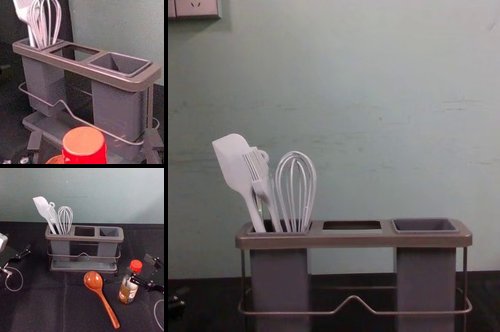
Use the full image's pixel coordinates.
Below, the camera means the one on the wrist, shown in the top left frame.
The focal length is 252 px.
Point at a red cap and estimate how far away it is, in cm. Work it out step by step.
Pixel: (85, 153)
Edge pixels: (62, 154), (106, 154)
Span in the image = 106 − 62 = 44 px
True span ≈ 2.9 cm
Depth = focal length × true span ÷ span in the image = 252 × 2.9 ÷ 44 = 16.6 cm
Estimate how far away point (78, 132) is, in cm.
17.4
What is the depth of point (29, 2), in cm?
38.9
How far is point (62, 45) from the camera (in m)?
0.384
